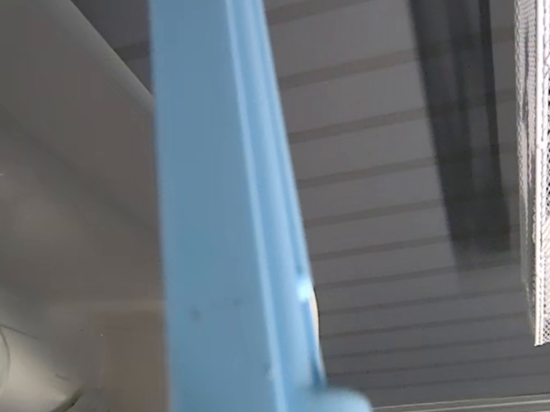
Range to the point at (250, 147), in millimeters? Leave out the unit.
73
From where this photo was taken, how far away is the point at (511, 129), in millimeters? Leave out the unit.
522
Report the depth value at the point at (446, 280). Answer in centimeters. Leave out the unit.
68.8
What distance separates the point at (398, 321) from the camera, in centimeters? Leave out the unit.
76.4
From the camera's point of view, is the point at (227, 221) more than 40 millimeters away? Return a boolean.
True
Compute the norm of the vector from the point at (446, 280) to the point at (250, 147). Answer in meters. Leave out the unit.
0.662
